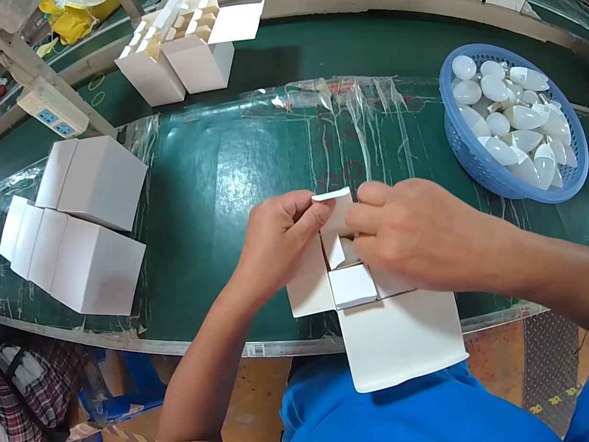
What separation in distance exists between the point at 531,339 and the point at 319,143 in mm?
1337

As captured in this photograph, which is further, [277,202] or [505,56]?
[505,56]

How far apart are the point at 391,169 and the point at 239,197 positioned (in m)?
0.23

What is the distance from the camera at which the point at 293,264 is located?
238mm

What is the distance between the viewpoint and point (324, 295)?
10.12 inches

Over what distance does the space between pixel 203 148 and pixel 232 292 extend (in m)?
0.30

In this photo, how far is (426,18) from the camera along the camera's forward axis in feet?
1.73

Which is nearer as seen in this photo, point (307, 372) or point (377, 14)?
point (307, 372)

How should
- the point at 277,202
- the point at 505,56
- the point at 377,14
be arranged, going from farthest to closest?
the point at 377,14, the point at 505,56, the point at 277,202

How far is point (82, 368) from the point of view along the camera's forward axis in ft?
2.13

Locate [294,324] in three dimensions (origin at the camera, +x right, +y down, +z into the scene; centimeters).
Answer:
(0.0, 13.6, 36.6)

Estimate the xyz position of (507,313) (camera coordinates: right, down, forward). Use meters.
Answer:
(0.312, 0.133, 0.328)

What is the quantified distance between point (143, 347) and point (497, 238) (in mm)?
462

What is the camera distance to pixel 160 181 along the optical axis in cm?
44.6

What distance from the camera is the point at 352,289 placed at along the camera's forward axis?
9.88 inches

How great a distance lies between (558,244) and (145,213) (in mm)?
522

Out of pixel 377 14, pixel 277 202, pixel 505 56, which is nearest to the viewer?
pixel 277 202

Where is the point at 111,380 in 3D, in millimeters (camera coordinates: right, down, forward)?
(-932, 787, 1087)

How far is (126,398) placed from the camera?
782 millimetres

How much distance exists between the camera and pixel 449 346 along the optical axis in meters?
0.23

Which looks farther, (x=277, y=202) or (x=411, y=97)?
(x=411, y=97)

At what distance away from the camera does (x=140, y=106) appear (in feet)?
1.69

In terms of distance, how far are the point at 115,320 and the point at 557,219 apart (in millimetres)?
771
